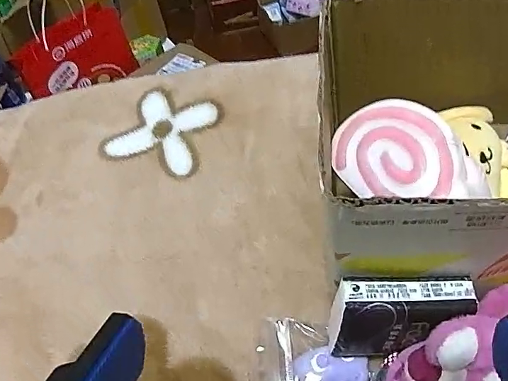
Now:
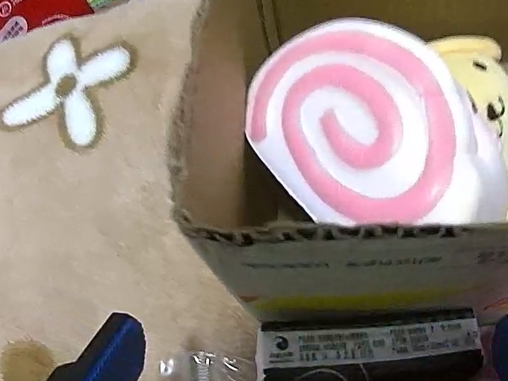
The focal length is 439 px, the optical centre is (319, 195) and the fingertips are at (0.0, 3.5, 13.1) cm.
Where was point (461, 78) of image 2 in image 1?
[461, 135]
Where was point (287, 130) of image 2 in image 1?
[359, 163]
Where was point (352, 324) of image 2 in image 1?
[396, 279]
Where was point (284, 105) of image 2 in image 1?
[357, 148]
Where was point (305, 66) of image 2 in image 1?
[369, 127]
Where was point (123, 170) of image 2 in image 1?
[218, 195]
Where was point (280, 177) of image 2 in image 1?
[355, 190]
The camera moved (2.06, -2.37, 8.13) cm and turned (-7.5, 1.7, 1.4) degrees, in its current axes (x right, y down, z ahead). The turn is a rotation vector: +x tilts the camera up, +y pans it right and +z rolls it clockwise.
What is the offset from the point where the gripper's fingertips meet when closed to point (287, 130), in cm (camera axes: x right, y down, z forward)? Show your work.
Same point in image 1: (359, 163)
Lens distortion: small
With the camera's turn undone = (359, 163) rotated by (7.5, -1.7, -1.4) degrees = (345, 104)
Parallax in x = 345 − 287 = 58 px
Pixels from centre = 345 − 319 = 26 px
Depth = (focal length × move right − pixels from centre × move ahead) / parallax = (439 × 2.06 − 26 × 8.13) / 58 = (904.34 − 211.38) / 58 = 692.96 / 58 = 11.9 cm
Right of the camera = (x − centre x) × depth / focal length = (287 − 319) × 11.9 / 439 = -0.9 cm
Down from the camera = (y − centre y) × depth / focal length = (130 − 195) × 11.9 / 439 = -1.8 cm
From the fingertips = (right, down, depth) − fingertips = (-0.9, -1.8, 11.9) − (0.0, 3.5, 13.1) = (-0.9, -5.3, -1.2) cm
Between the fingers? no
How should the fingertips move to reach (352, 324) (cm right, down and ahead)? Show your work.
Same point in image 1: (396, 279)
Lens distortion: small
With the camera's turn undone = (396, 279) rotated by (7.5, -1.7, -1.4) degrees = (383, 219)
Parallax in y = 219 − 324 = -105 px
Pixels from centre = 219 − 195 = 24 px
Depth = (focal length × move down − pixels from centre × move ahead) / parallax = (439 × (-2.37) − 24 × 8.13) / (-105) = (-1040.43 − 195.12) / (-105) = -1235.55 / (-105) = 11.8 cm
Right of the camera = (x − centre x) × depth / focal length = (352 − 319) × 11.8 / 439 = 0.9 cm
Down from the camera = (y − centre y) × depth / focal length = (324 − 195) × 11.8 / 439 = 3.5 cm
From the fingertips = (right, down, depth) − fingertips = (0.9, 3.5, 11.8) − (0.0, 3.5, 13.1) = (0.9, 0.0, -1.3) cm
Between the fingers? yes
